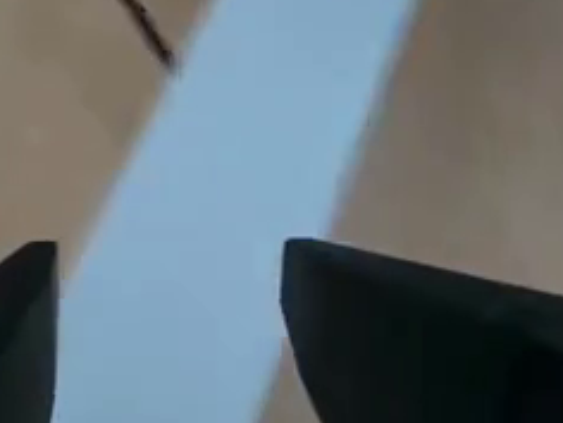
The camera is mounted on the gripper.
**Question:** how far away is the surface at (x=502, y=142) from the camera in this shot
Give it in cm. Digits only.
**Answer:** 27.3

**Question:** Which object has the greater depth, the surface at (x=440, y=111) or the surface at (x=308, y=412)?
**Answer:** surface at (x=440, y=111)

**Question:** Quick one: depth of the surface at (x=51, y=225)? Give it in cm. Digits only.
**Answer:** 21.9

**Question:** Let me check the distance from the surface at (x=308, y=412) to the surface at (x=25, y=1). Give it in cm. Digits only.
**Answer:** 15.5

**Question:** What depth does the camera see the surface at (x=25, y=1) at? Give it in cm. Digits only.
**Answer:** 24.3

